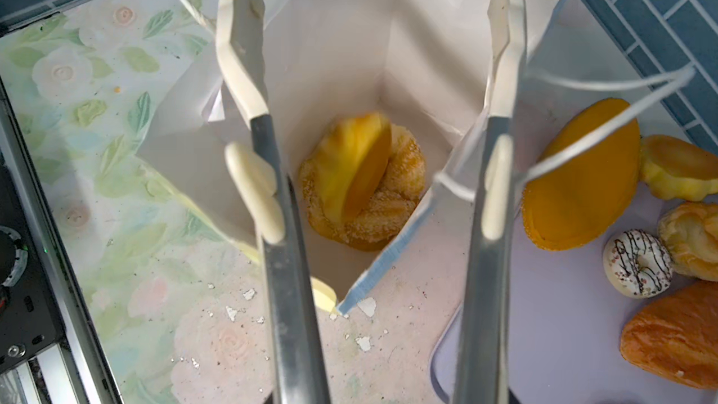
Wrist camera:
### To find the iced doughnut in a copy of this photo rotated 180 degrees, should you look on the left or right?
Left

### To tow the round bun near (681,166) further from the centre of the photo, which side of it should the rope be tied to, left or right?
Right

